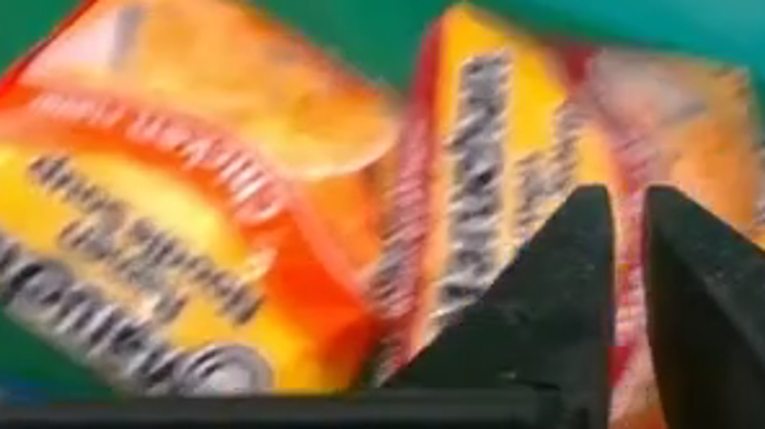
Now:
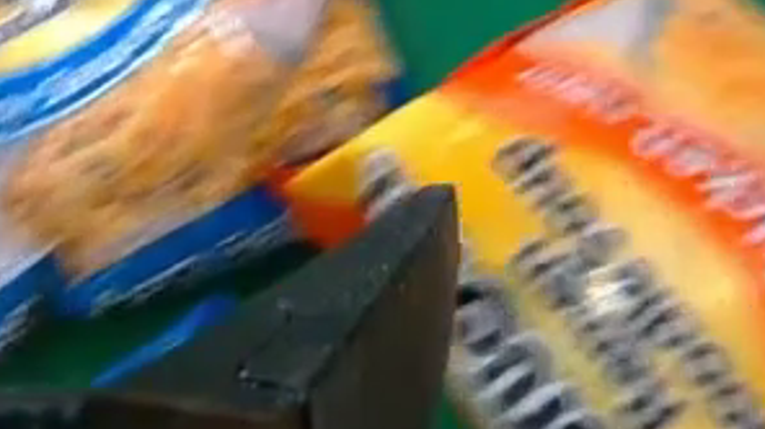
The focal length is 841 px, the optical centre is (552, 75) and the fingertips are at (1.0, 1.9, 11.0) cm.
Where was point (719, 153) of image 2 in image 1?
[189, 125]
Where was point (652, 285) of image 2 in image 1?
[156, 229]
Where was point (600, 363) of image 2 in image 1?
[133, 286]
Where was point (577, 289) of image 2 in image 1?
[108, 246]
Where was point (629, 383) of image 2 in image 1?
[154, 293]
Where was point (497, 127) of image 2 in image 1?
[23, 150]
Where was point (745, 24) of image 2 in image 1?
[202, 12]
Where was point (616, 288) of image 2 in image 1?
[133, 238]
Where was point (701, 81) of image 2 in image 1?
[170, 72]
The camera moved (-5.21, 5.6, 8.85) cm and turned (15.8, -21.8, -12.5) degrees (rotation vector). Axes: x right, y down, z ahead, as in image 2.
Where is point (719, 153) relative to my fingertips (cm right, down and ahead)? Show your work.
In image 1: (189, 125)
Lens distortion: small
With the camera's turn undone = (189, 125) rotated by (-15.8, 21.8, 12.5) degrees = (494, 309)
Shift in x = 494 - 719 = -225 px
Pixels from centre = 494 - 552 = -58 px
Depth = (focal length * move right - pixels from centre * move ahead) / shift = (841 * (-5.21) - (-58) * 8.85) / (-225) = (-4381.61 - (-513.3)) / (-225) = -3868.31 / (-225) = 17.2 cm
Right of the camera = (x - centre x) * depth / focal length = (719 - 552) * 17.2 / 841 = 3.4 cm
Down from the camera = (y - centre y) * depth / focal length = (153 - 75) * 17.2 / 841 = 1.6 cm
From the fingertips = (right, down, depth) - fingertips = (3.4, 1.6, 17.2) - (1.0, 1.9, 11.0) = (2.4, -0.3, 6.2) cm
If I closed now, would that point be between the fingertips? no
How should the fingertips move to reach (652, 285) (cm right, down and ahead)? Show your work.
In image 1: (156, 229)
Lens distortion: small
With the camera's turn undone = (156, 229) rotated by (-15.8, 21.8, 12.5) degrees = (438, 401)
Shift in x = 438 - 652 = -214 px
Pixels from centre = 438 - 552 = -114 px
Depth = (focal length * move right - pixels from centre * move ahead) / shift = (841 * (-5.21) - (-114) * 8.85) / (-214) = (-4381.61 - (-1008.9)) / (-214) = -3372.71 / (-214) = 15.8 cm
Right of the camera = (x - centre x) * depth / focal length = (652 - 552) * 15.8 / 841 = 1.9 cm
Down from the camera = (y - centre y) * depth / focal length = (285 - 75) * 15.8 / 841 = 3.9 cm
From the fingertips = (right, down, depth) - fingertips = (1.9, 3.9, 15.8) - (1.0, 1.9, 11.0) = (0.9, 2.0, 4.8) cm
If I closed now, would that point be between the fingertips? no
